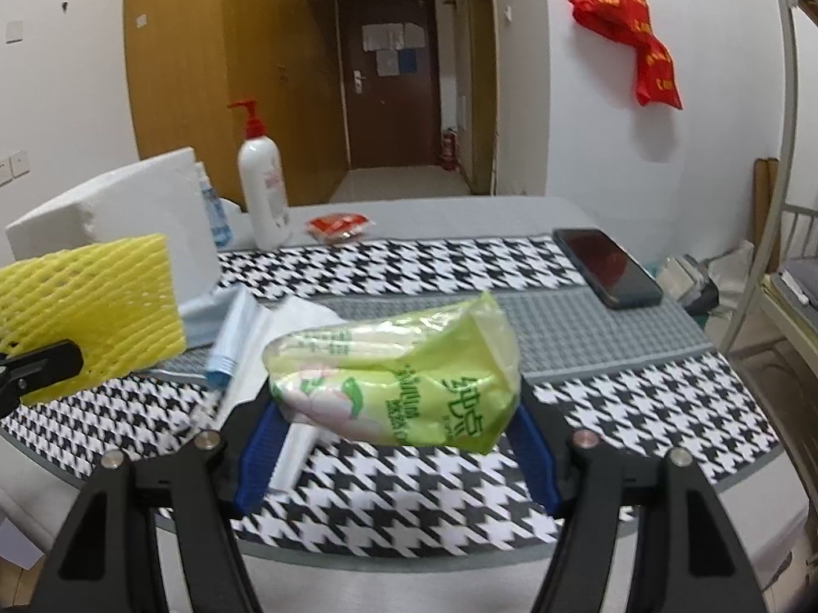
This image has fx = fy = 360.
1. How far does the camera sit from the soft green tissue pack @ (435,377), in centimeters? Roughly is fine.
9
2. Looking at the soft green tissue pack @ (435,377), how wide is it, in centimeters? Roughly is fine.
4
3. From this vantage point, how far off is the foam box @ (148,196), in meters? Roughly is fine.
0.25
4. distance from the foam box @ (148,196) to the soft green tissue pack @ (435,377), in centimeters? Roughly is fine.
30
